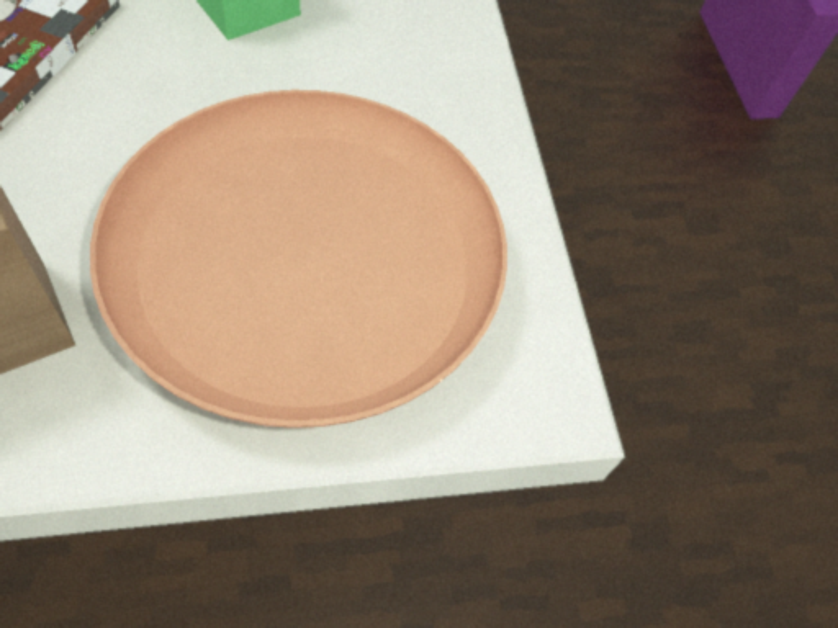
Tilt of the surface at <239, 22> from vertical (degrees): 0 deg
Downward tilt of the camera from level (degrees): 58 deg
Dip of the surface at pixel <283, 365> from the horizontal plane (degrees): 0 deg
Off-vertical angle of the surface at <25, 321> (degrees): 0 deg
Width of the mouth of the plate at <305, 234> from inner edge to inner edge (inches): 6 inches
